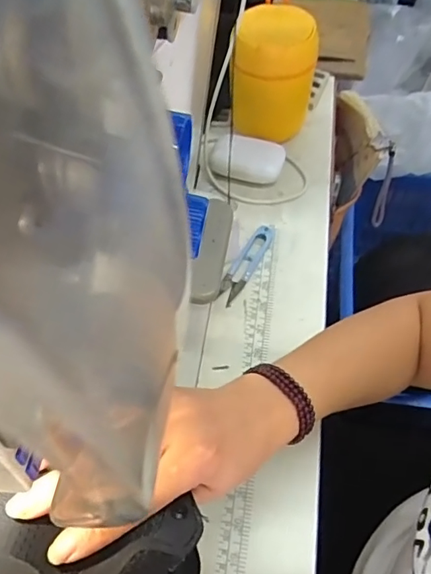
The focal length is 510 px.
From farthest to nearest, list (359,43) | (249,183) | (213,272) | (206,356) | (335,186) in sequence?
1. (359,43)
2. (335,186)
3. (249,183)
4. (206,356)
5. (213,272)

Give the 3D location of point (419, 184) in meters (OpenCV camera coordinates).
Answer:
(0.344, -0.171, 0.879)

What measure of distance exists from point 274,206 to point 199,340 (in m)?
0.19

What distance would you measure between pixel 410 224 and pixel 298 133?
0.41 metres

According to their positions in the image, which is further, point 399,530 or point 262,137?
point 262,137

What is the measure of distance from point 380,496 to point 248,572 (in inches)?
11.31

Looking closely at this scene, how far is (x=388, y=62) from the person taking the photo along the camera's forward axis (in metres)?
1.01

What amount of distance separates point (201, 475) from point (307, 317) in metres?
0.28

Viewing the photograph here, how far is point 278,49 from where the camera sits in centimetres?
53.5

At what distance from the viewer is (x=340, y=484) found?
1.984ft

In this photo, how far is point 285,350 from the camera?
1.570 ft

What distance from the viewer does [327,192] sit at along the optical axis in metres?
0.59

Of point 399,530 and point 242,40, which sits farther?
point 242,40

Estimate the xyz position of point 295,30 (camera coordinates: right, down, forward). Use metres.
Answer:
(0.082, -0.264, 0.545)

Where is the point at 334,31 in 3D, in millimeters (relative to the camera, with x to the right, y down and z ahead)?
(160, -342, 710)

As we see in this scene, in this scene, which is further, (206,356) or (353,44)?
(353,44)

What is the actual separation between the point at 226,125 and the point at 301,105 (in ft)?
0.35

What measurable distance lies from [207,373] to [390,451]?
0.30 meters

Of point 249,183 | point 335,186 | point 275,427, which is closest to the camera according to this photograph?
point 275,427

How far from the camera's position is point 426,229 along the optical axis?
3.047 feet

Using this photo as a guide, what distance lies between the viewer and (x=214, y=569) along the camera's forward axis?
1.221 ft

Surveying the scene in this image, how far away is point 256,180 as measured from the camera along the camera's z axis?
58.8 centimetres

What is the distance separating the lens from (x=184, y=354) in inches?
18.88
